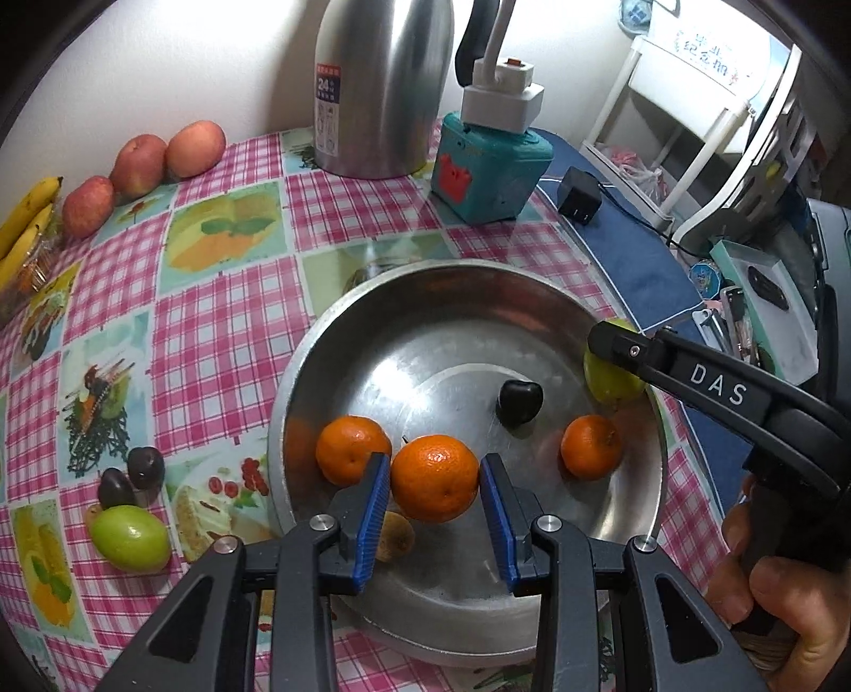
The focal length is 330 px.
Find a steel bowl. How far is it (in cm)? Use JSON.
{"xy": [341, 341], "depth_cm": 16.9}
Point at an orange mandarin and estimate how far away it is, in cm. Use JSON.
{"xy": [435, 478], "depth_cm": 11.2}
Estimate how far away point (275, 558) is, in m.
0.064
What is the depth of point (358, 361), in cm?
18.1
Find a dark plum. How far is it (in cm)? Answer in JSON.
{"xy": [520, 402], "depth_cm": 17.8}
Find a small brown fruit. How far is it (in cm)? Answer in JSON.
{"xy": [395, 535], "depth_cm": 13.7}
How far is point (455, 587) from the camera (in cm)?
14.7
